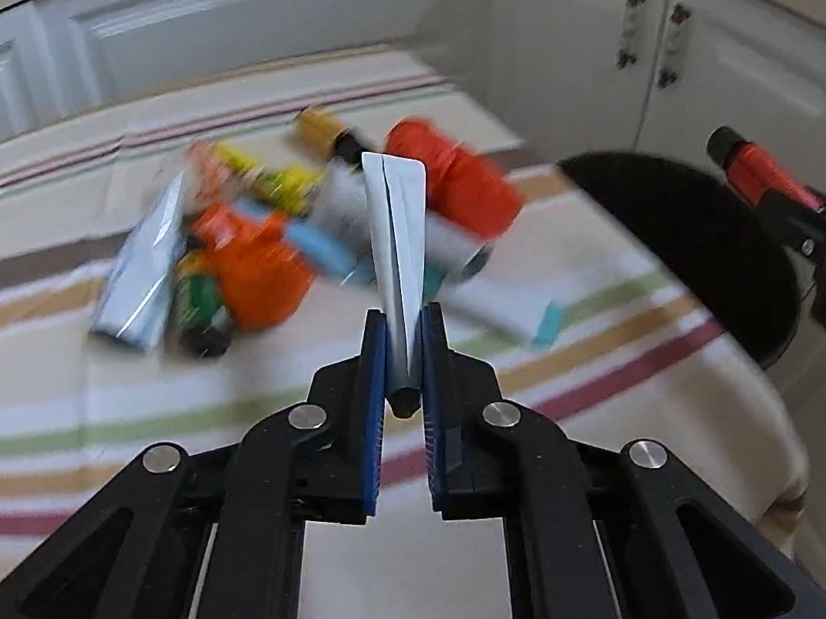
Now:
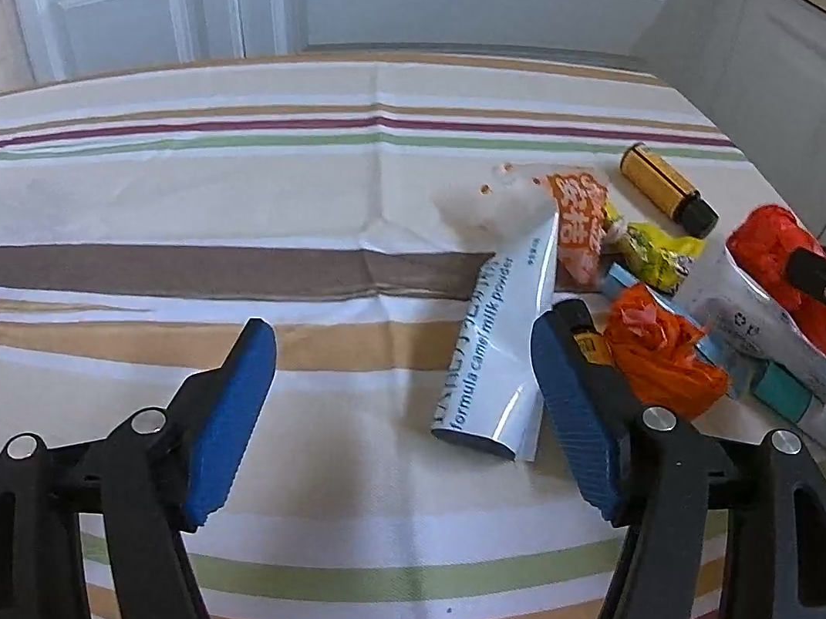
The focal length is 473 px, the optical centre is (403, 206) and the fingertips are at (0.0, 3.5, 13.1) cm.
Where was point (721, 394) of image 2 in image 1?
[304, 276]
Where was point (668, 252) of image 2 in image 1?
[298, 185]
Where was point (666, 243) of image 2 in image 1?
[301, 178]
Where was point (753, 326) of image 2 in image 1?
[355, 223]
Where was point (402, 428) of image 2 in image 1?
[85, 342]
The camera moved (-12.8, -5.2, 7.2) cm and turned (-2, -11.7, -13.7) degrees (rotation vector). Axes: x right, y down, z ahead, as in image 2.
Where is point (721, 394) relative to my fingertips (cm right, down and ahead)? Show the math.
Match in image 1: (304, 276)
Lens distortion: too large to triangulate
Depth by eye ≈ 13.0 cm
Right of the camera ≈ 11.3 cm
Down from the camera ≈ 6.6 cm
From the fingertips = (right, down, depth) - fingertips = (11.3, 6.6, 13.0) - (0.0, 3.5, 13.1) = (11.3, 3.1, -0.1) cm
Between the fingers? no
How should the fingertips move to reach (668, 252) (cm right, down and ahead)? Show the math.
Match in image 1: (298, 185)
Lens distortion: too large to triangulate
Depth by eye ≈ 20.4 cm
Right of the camera ≈ 12.9 cm
Down from the camera ≈ 2.2 cm
From the fingertips = (right, down, depth) - fingertips = (12.9, 2.2, 20.4) - (0.0, 3.5, 13.1) = (12.9, -1.3, 7.3) cm
Between the fingers? no
